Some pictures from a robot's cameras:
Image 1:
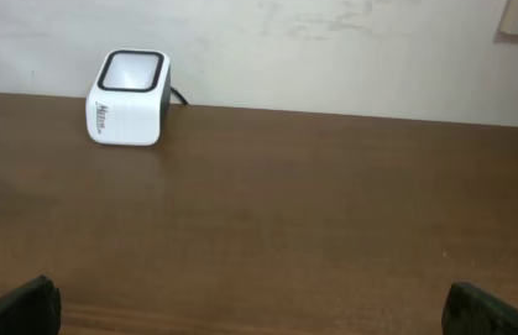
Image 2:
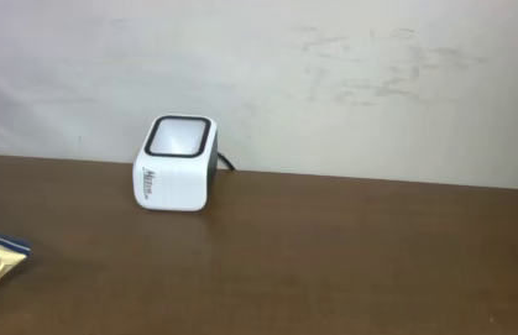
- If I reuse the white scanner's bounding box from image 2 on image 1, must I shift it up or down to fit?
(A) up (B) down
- A
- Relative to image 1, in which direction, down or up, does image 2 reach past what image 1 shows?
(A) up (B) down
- A
